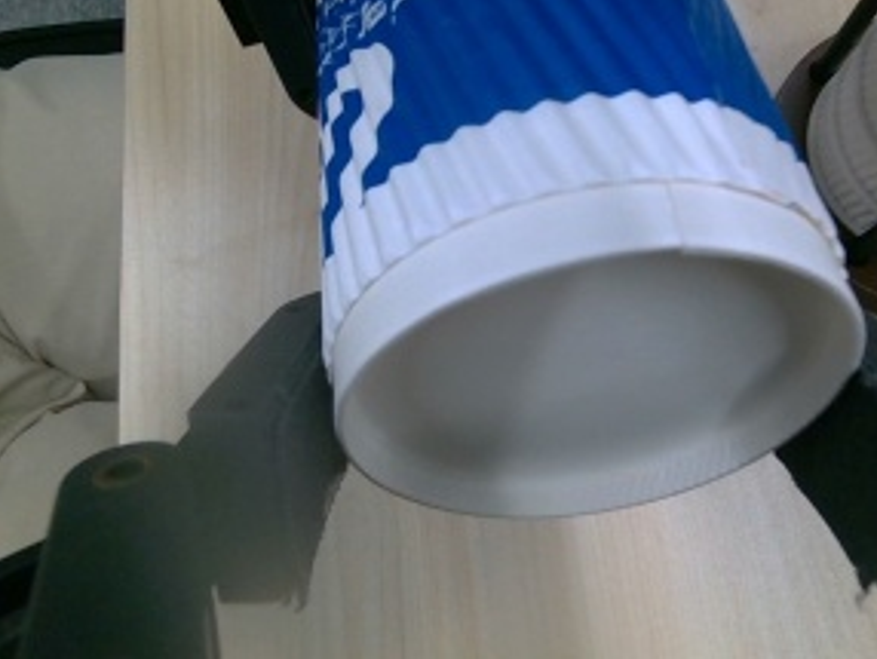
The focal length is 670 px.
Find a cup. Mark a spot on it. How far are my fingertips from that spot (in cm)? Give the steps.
Where the fingertips would meet: at (551, 328), depth ≈ 11.2 cm
Cup: at (571, 231), depth ≈ 5.6 cm
Ahead = object depth - fingertip depth = 5.6 - 11.2 = -5.6 cm
Right of the fingertips ≈ -0.3 cm
Down from the fingertips ≈ -1.1 cm
Distance = √(ahead² + right² + down²) = √((-5.6)² + (-0.3)² + (-1.1)²) = 5.7 cm
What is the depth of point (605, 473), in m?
0.090
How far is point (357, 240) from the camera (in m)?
0.066
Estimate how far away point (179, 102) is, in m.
0.246
